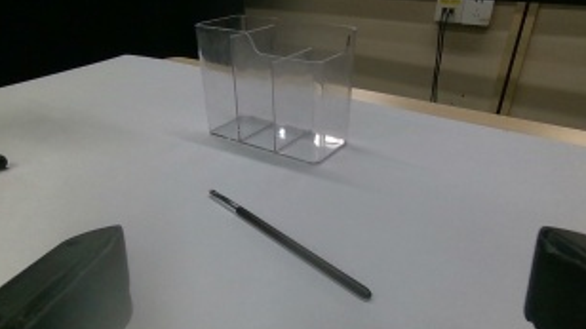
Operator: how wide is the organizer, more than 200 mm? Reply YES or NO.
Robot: NO
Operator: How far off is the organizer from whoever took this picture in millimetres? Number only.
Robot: 319
